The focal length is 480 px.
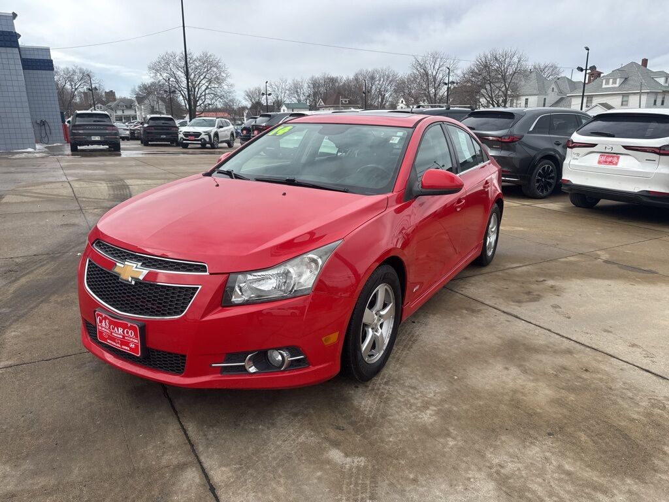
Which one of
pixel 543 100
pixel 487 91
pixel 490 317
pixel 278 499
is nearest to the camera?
pixel 278 499

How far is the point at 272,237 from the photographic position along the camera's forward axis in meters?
2.38

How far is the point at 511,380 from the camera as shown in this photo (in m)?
2.98

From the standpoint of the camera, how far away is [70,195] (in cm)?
877

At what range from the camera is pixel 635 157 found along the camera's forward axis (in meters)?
7.02

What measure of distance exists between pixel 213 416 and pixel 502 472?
146 centimetres

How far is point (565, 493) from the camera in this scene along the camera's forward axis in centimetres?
209

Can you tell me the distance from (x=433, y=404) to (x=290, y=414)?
0.80m

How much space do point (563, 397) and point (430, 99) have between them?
74813 millimetres

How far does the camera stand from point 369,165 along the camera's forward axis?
332 centimetres

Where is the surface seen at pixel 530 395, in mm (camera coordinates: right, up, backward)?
(1150, -850, -2826)

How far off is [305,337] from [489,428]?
1.10 metres

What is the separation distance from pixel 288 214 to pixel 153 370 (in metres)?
1.05

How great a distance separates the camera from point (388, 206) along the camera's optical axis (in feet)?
9.53

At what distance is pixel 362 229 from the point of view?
8.53 feet

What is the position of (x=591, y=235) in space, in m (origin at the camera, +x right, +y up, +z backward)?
(3.61, 0.22, -6.76)

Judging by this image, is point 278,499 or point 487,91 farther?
point 487,91

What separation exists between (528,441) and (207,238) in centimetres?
190

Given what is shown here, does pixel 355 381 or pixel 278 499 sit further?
pixel 355 381

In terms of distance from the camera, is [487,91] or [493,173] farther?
[487,91]

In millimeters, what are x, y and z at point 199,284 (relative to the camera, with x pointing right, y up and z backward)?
(-621, -152, -2215)

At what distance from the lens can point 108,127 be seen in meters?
19.7

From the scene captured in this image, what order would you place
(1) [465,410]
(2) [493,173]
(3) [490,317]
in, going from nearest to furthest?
1. (1) [465,410]
2. (3) [490,317]
3. (2) [493,173]
